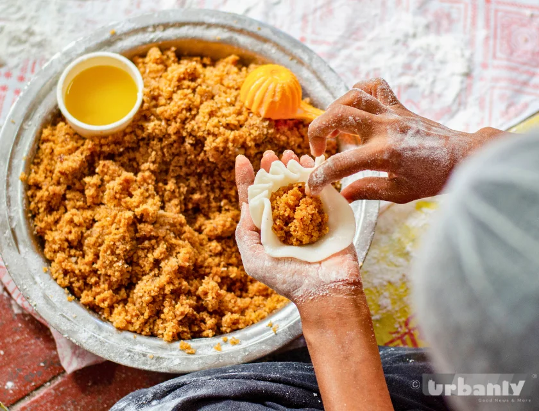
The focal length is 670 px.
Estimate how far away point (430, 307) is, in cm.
37.3
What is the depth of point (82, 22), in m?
0.75
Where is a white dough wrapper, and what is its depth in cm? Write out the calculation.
Pixel: (328, 200)
Opposite edges: (255, 180), (347, 246)
Span in pixels = √((347 - 255)² + (246 - 180)²) = 113 px
Actual span ≈ 9.4 cm
Distance from the camera = focal length · actual span / span in pixels = 670 · 9.4 / 113 = 55.7 cm
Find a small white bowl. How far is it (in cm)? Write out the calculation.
Pixel: (86, 65)
Opposite edges: (83, 136), (111, 52)
Span in pixels = √((111 - 83)² + (136 - 52)²) = 89 px
Actual span ≈ 8.1 cm
Distance from the camera = focal length · actual span / span in pixels = 670 · 8.1 / 89 = 61.0 cm
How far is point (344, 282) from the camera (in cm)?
51.3
